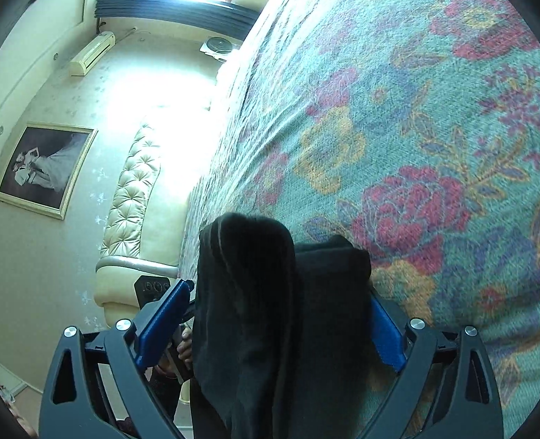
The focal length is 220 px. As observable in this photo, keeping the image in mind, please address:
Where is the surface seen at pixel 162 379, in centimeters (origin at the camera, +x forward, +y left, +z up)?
(28.7, 21.0, -30.8)

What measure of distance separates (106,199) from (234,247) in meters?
1.814

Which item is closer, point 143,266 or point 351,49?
point 351,49

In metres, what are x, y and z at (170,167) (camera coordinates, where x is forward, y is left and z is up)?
(1.325, 0.687, 0.358)

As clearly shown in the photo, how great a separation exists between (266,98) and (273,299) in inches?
13.19

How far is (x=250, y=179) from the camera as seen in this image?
11.94 inches

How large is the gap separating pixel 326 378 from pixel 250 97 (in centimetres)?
50.1

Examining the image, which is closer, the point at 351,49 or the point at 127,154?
the point at 351,49

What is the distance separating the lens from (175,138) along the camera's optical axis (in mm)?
1387

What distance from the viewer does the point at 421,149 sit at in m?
0.086

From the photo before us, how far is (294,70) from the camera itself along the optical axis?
247mm

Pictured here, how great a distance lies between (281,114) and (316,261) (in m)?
0.222

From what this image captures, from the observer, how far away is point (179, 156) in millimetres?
1360

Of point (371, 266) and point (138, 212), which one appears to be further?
point (138, 212)

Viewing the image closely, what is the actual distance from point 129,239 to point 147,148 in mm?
677

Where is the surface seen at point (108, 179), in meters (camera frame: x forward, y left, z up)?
(1.367, 1.333, 0.330)

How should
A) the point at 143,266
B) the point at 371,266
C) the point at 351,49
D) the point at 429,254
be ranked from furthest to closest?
the point at 143,266 > the point at 351,49 > the point at 371,266 > the point at 429,254

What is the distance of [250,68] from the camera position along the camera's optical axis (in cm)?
48.9

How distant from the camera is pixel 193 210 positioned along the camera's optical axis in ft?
3.151

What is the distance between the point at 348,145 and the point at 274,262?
0.102 meters

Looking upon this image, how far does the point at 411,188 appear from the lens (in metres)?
0.091

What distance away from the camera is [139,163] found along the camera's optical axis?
129.0 centimetres

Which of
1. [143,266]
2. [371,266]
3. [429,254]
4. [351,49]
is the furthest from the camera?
[143,266]
